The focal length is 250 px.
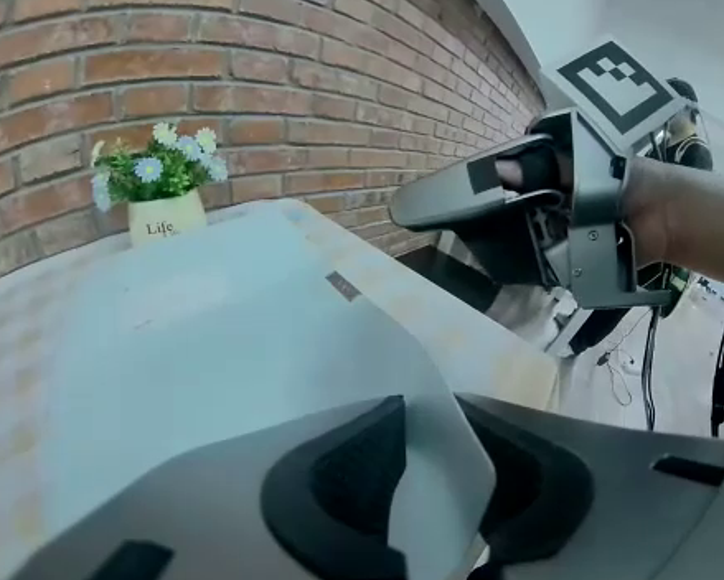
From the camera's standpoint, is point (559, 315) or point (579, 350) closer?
point (579, 350)

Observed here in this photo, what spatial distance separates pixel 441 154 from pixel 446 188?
0.872 metres

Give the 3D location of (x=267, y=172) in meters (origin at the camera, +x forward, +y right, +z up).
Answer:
(0.491, -0.203, 0.242)

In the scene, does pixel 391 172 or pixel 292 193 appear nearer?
pixel 292 193

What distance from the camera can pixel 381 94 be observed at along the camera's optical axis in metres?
0.540

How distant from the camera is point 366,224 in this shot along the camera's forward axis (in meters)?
0.785

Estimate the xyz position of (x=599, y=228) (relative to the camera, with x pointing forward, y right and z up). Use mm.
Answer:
(88, 118, 31)

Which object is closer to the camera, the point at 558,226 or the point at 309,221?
the point at 558,226

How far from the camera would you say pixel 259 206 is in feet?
1.617

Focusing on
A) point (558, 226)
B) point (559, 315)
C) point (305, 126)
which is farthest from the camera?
point (559, 315)

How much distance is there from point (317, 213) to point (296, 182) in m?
0.105

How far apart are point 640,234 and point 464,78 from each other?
95.8cm

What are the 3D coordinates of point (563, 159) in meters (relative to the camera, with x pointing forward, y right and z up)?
(0.095, 0.104, 0.071)

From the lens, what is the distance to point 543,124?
0.295 feet

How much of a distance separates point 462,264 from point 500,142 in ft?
2.552

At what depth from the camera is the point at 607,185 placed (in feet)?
0.237

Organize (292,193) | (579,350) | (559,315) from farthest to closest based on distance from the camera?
(559,315), (579,350), (292,193)

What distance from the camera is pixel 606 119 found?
0.065 metres

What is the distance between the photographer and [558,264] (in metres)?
0.111

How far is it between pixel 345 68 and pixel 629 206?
606 mm

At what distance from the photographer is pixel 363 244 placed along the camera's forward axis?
0.437 m

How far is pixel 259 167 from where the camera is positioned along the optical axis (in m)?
0.473

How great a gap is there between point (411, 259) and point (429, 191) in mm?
883
